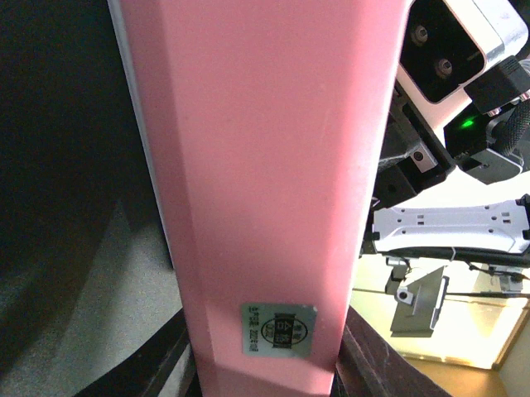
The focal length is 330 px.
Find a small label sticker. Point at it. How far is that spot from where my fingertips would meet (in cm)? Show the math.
Where the fingertips would meet: at (267, 313), depth ≈ 9.6 cm
Small label sticker: at (277, 330), depth ≈ 6.7 cm
Forward = object depth − fingertip depth = 6.7 − 9.6 = -2.9 cm
Right of the fingertips ≈ 0.2 cm
Down from the fingertips ≈ -0.6 cm
Total distance = √(forward² + right² + down²) = √((-2.9)² + 0.2² + (-0.6)²) = 3.0 cm
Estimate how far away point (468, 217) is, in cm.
47.2
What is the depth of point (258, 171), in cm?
5.1
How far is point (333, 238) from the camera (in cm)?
5.6
